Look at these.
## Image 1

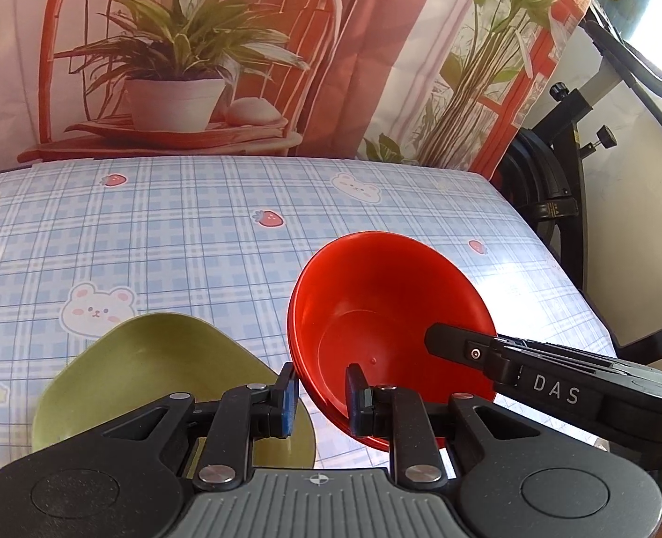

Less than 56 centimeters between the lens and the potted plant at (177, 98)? Yes.
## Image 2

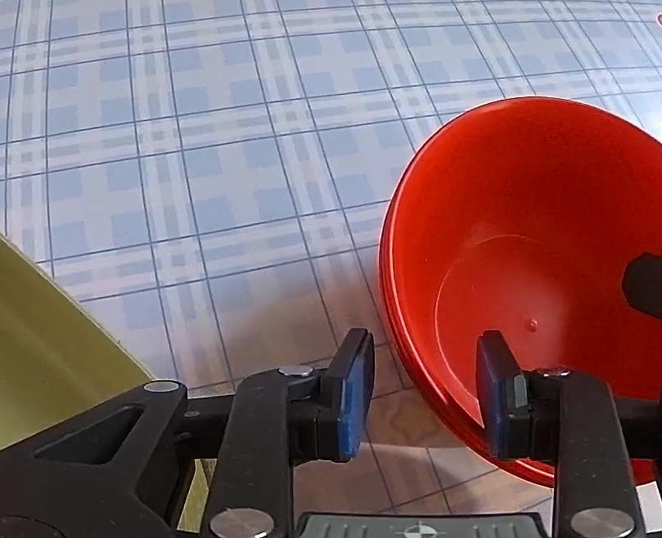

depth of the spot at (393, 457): 18.6 centimeters.
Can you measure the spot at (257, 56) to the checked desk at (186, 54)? 3.0 centimeters.
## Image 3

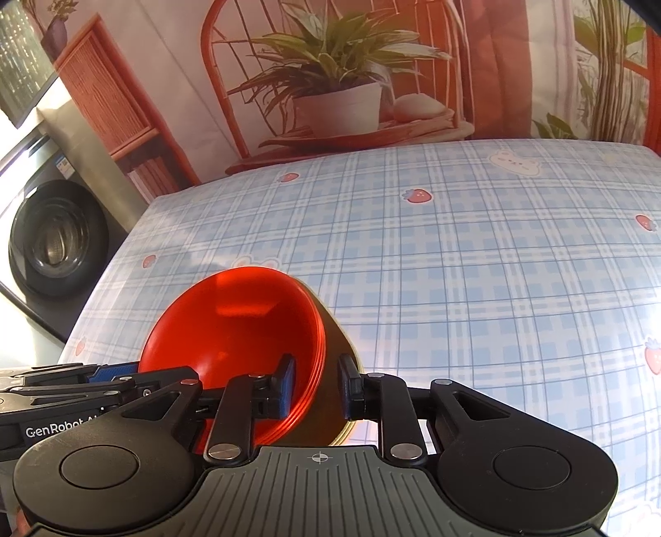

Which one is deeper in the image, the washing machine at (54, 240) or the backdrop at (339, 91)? The washing machine.
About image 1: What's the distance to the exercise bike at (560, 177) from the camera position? 71.4 centimeters.
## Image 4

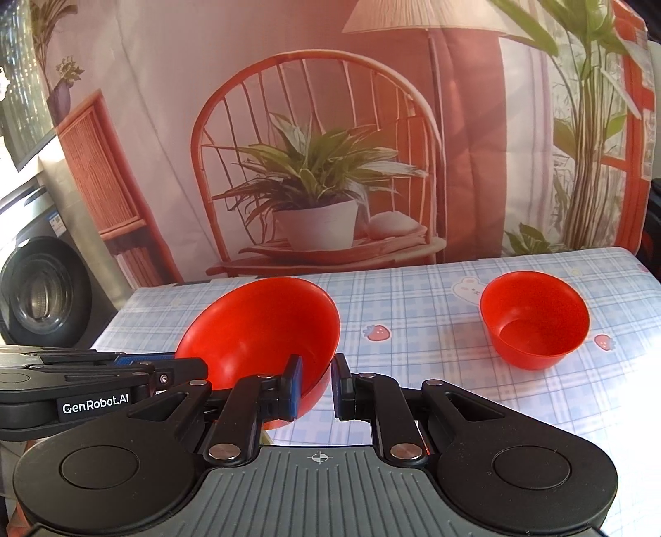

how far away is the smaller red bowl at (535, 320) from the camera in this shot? 27.5 centimeters.
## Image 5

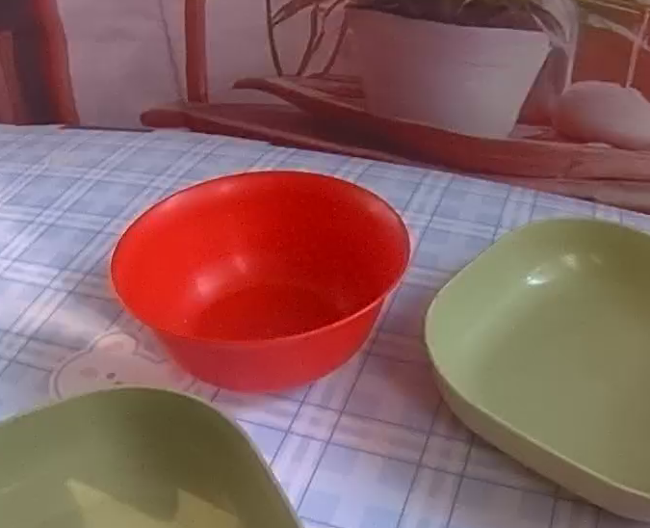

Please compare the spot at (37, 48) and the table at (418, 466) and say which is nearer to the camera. The table at (418, 466).
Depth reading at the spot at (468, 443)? 26.4 centimeters.
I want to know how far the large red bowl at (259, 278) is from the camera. 33.7 centimeters.
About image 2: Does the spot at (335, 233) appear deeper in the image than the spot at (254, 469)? Yes.
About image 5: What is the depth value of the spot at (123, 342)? 32.0 centimeters.
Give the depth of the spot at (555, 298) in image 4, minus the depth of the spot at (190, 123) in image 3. -23.6 centimeters.
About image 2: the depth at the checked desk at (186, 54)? 23.9 centimeters.
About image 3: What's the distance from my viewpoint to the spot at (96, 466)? 4.2 centimeters.
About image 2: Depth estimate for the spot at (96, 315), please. 19.0 centimeters.
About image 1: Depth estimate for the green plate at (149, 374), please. 20.4 centimeters.
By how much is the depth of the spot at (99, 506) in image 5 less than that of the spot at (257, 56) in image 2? 4.0 centimeters.
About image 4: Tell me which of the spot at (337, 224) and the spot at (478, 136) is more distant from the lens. The spot at (337, 224).
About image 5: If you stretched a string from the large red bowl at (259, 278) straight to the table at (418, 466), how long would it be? 12.3 centimeters.
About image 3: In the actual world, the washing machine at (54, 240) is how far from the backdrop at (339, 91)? 135.9 centimeters.
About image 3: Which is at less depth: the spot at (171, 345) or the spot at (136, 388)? The spot at (136, 388).
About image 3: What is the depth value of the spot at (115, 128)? 48.5 centimeters.
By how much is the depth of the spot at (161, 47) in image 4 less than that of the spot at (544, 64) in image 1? 21.8 centimeters.
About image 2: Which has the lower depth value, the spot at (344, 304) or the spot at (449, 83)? The spot at (344, 304).
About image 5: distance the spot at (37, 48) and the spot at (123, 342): 39.6 centimeters.
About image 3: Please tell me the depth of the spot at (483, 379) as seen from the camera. 17.6 centimeters.
